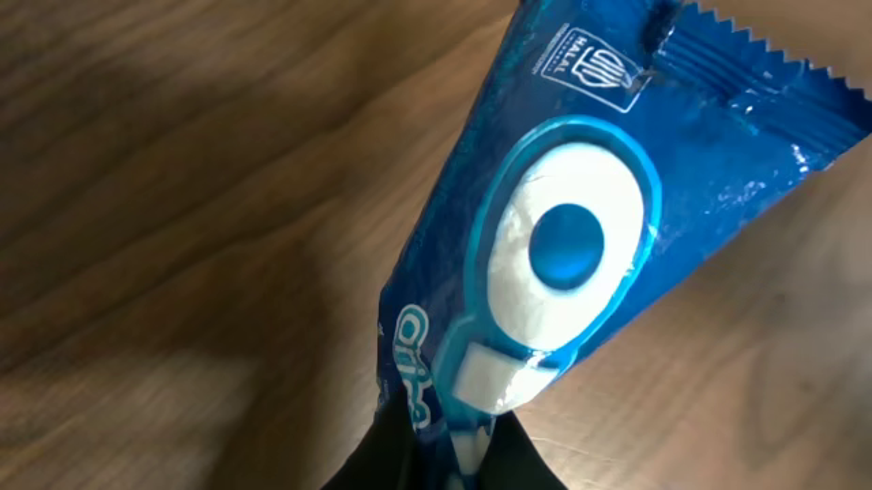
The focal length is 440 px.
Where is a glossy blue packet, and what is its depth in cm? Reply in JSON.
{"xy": [572, 245], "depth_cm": 6.1}
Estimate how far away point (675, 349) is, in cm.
19.9
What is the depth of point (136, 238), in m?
0.141
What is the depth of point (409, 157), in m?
0.170
